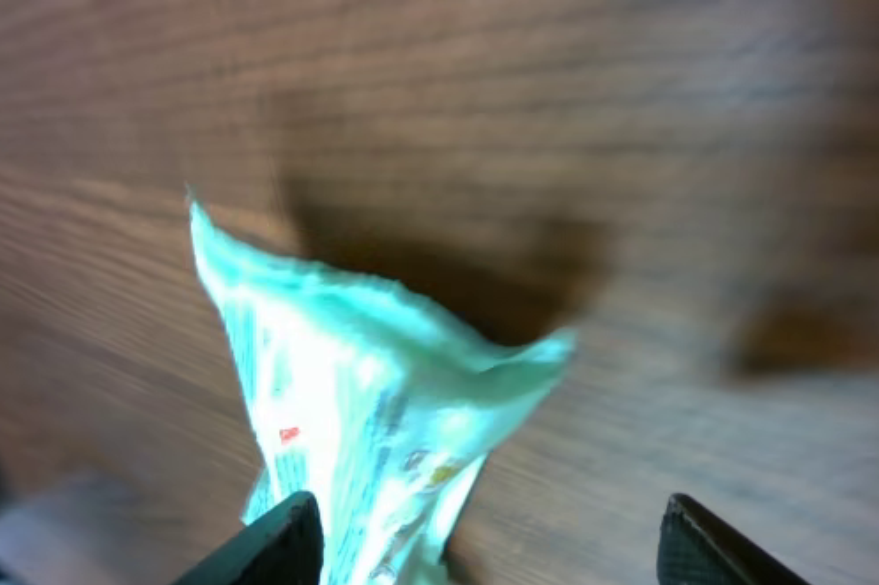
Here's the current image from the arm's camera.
<question>left or right for the pale green wipes packet</question>
<answer>Left</answer>
<question>What forward advance puts the fingertips level with the pale green wipes packet? I need it in centimetres. Round it.</question>
<answer>2 cm</answer>
